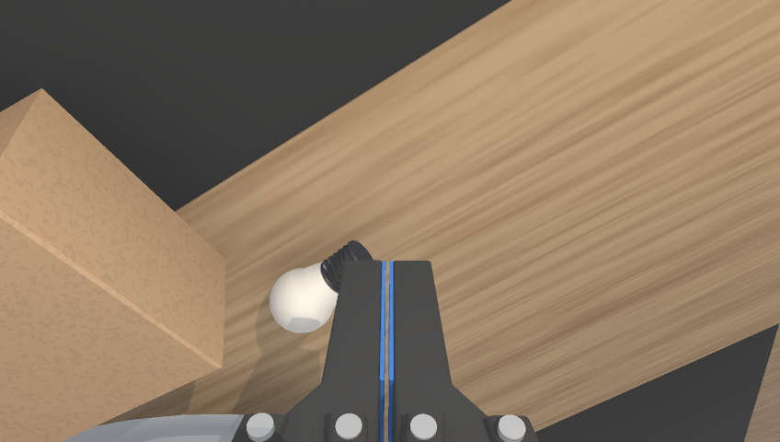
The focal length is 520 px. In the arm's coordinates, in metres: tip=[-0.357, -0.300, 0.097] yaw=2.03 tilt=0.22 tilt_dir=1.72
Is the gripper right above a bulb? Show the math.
Bulb: at (312, 290)
Where the gripper would land: (356, 176)
Offset right in the image ≈ -0.020 m
Offset up in the image ≈ -0.033 m
Image right, in the arm's axes = (cos(yaw), sin(yaw)) = (cos(2.03), sin(2.03)) = (-0.443, 0.896)
Image up, in the arm's axes = (-sin(yaw), cos(yaw)) = (-0.896, -0.443)
Move = offset right * image right + offset up * image up = -0.020 * (-0.443, 0.896) + (-0.033) * (-0.896, -0.443) = (0.038, -0.003) m
New position = tip + move = (-0.357, -0.300) + (0.038, -0.003) = (-0.319, -0.303) m
Length of the move = sqrt(0.038^2 + (-0.003)^2) = 0.038 m
Lined up (within 0.02 m)? 0.038 >= 0.02, so no
